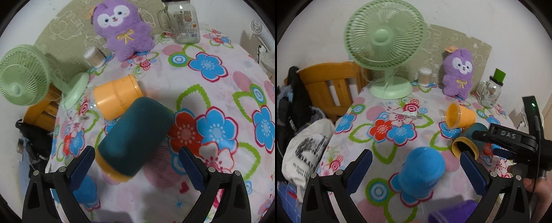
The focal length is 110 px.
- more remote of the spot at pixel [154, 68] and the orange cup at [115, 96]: the spot at pixel [154, 68]
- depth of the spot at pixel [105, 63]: 13.2 in
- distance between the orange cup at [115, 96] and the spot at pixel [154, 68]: 4.9 in
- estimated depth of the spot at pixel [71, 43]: 10.4 in
